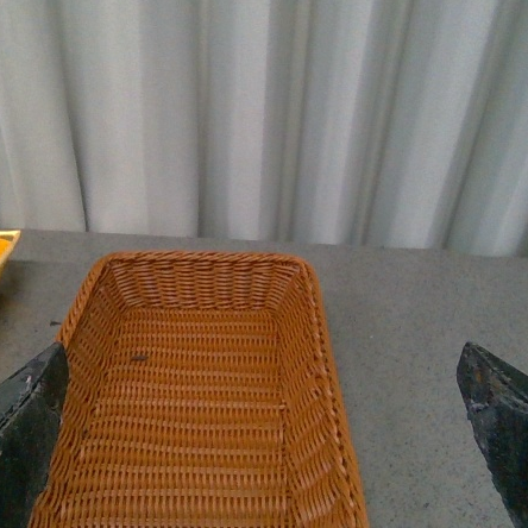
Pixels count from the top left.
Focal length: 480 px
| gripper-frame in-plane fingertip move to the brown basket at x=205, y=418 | 1.7 cm to the left / 26.3 cm down |
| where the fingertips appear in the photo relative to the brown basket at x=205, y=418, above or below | above |
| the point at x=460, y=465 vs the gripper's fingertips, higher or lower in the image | lower |
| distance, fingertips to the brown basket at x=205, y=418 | 33.5 cm |
